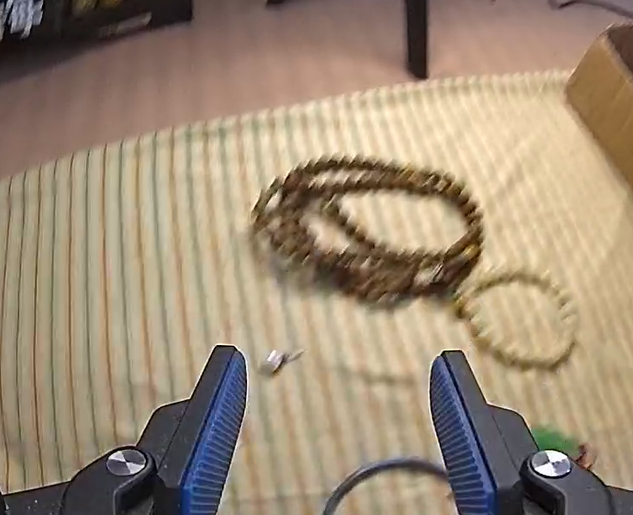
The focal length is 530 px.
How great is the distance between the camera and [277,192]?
0.274 metres

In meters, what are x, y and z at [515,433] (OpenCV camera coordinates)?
(0.035, 0.032, 0.086)

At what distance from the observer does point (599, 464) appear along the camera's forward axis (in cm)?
21.8

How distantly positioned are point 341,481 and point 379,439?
25mm

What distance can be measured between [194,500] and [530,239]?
0.816 ft

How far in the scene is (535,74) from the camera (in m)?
0.346

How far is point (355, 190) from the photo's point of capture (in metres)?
0.282

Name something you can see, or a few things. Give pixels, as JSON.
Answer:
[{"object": "small tan bead bracelet", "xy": [521, 314]}, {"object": "long brown bead necklace", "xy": [367, 237]}]

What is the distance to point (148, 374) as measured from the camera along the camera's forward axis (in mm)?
224

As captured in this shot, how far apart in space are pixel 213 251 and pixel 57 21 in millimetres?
190

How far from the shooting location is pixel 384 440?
220 mm

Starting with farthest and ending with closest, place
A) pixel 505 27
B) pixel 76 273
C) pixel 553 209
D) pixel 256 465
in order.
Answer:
pixel 505 27
pixel 553 209
pixel 76 273
pixel 256 465

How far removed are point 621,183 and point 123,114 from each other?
1.053 ft

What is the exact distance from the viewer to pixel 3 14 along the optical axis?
0.262m

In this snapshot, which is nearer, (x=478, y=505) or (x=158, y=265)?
(x=478, y=505)

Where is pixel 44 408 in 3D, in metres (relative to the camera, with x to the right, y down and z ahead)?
(-0.123, 0.069, 0.210)

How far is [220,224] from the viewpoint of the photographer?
26.5 cm

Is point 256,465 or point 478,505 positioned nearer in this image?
point 478,505
